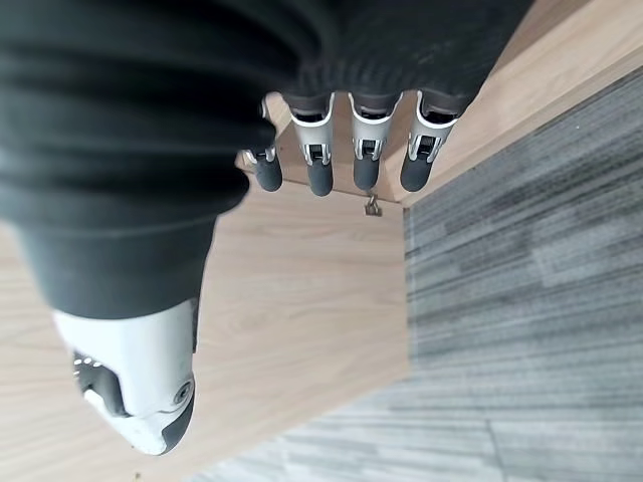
Is pixel (574,189) nearer the camera than pixel (205,122), or is it the reverse? Answer in a sentence.

The closer one is pixel (205,122).

Is pixel (340,402) nearer the camera than pixel (271,365), or is it the reverse? Answer in a sentence.

The closer one is pixel (271,365).

distance camera pixel (349,270)
I need it in m. Answer in a sentence.

It's roughly 0.650 meters from the lens.

What's the range from the camera to pixel (555,320) in m? Tell me briefly.

0.583 meters.

Judging from the image, how far is pixel (574,189) from pixel (555,320) in m? Tell me briefly.

~0.238 meters

I'd like the distance from the camera to pixel (595,297). I need it in m. Answer in a sentence.

It's roughly 0.537 meters from the lens.

Calculate the distance from pixel (271,365) to pixel (340,402). I need it in m. Answer in a sentence.

I get 0.188 meters.

I need the actual distance from pixel (205,122) to pixel (595,297), not the on-screen one. I need it in m. Tell me briefly.

Somewhere around 0.709 meters.

